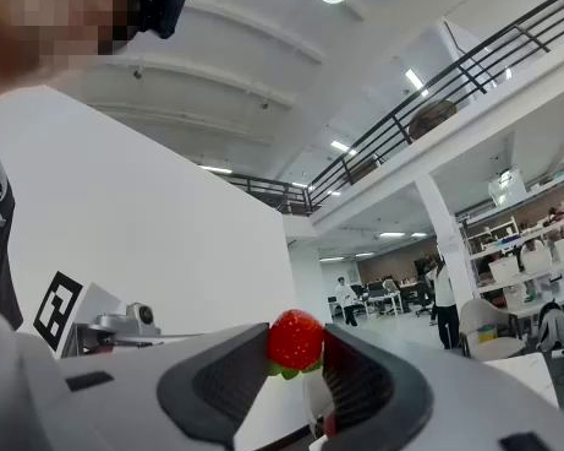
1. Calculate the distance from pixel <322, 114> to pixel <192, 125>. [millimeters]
That's roughly 3220 millimeters.
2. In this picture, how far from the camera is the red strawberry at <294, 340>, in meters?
About 0.095 meters.
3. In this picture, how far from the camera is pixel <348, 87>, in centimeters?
338.7 centimeters from the camera.
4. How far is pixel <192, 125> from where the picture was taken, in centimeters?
Looks like 425.7 centimeters.
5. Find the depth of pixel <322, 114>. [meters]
Roughly 4.033 meters from the viewpoint.
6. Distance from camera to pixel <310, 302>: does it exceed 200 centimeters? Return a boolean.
true
